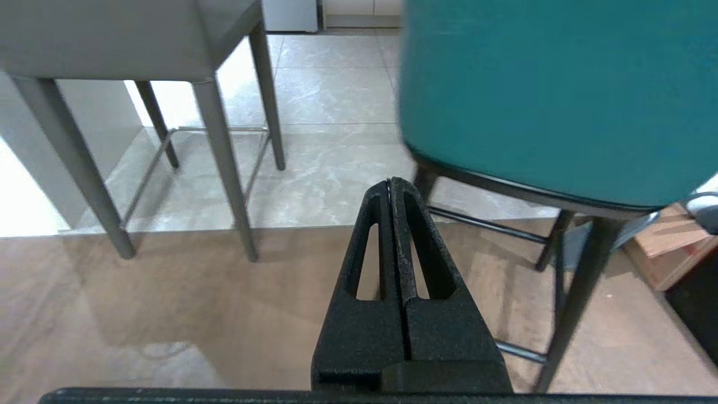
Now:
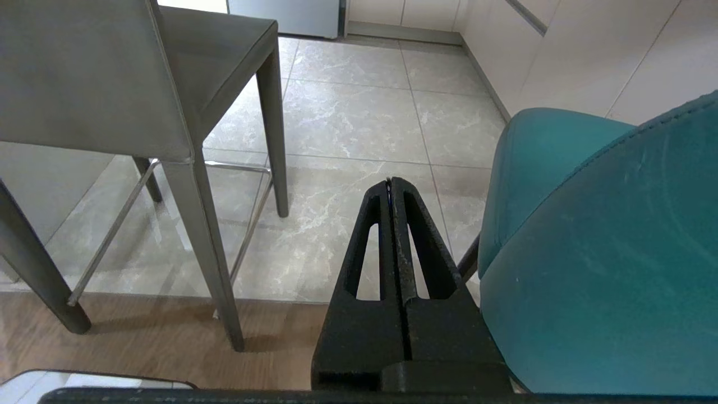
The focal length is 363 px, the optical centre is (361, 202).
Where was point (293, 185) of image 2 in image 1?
[287, 146]
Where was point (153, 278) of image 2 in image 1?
[180, 219]
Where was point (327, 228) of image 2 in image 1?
[319, 175]
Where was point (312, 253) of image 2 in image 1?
[307, 193]
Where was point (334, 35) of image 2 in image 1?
[314, 28]
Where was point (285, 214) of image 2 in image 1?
[282, 167]
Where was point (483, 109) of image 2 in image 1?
hidden
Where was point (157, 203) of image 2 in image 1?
[175, 168]
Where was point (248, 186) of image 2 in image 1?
[250, 149]
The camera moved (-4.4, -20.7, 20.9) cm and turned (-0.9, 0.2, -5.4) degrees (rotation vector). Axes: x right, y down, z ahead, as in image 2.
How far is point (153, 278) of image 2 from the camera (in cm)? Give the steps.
Same point in image 1: (180, 219)
Lens distortion: small
Without the rotation = (180, 219) rotated by (0.9, -0.2, 5.4) degrees = (178, 196)
Shift in y = 196 - 278 = -82 px
Pixels from centre = 196 - 202 = -6 px
Depth = (focal length * move down - pixels from centre * move ahead) / shift = (363 * (-20.7) - (-6) * 20.9) / (-82) = (-7514.1 - (-125.4)) / (-82) = -7388.7 / (-82) = 90.1 cm
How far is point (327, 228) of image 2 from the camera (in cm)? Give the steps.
Same point in image 1: (319, 175)
Lens distortion: small
Without the rotation = (319, 175) rotated by (0.9, -0.2, 5.4) degrees = (321, 165)
Shift in y = 165 - 228 = -63 px
Pixels from centre = 165 - 202 = -37 px
Depth = (focal length * move down - pixels from centre * move ahead) / shift = (363 * (-20.7) - (-37) * 20.9) / (-63) = (-7514.1 - (-773.3)) / (-63) = -6740.8 / (-63) = 107.0 cm
